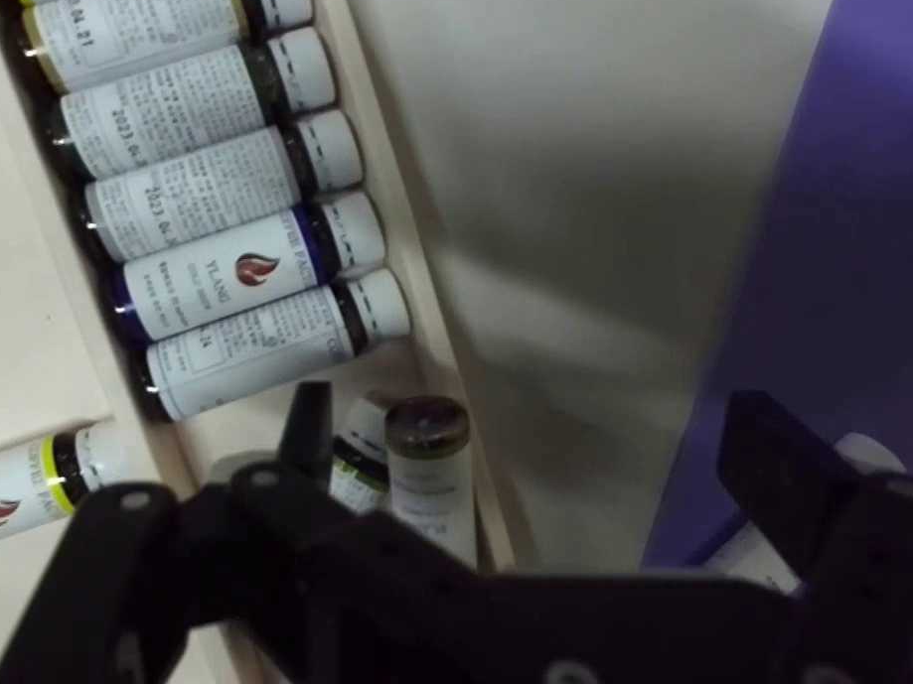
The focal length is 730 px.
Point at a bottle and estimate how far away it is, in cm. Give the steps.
Position in the image: (127, 124)
Opposite edges: (50, 147), (328, 64)
Size in the image = sqrt((328 - 50)^2 + (147 - 64)^2) = 290 px
Real size: about 7.8 cm
Distance = focal length * real size / size in the image = 730 * 7.8 / 290 = 19.6 cm
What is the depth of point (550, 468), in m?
0.252
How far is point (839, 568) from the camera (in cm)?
8.9
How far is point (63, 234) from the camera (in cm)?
19.5
